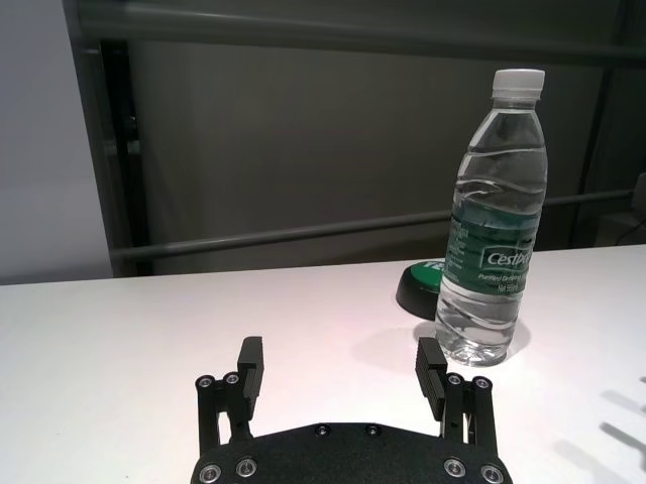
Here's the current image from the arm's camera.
1. Quick question, how long is the bottle? Answer in inches. Answer in JSON.
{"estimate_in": 8.5}
2. Looking at the picture, what's the actual width of the bottle? Answer in inches. Answer in JSON.
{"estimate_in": 2.3}
3. Depth of the bottle from the viewer? Answer in inches. Answer in JSON.
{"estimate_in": 10.5}
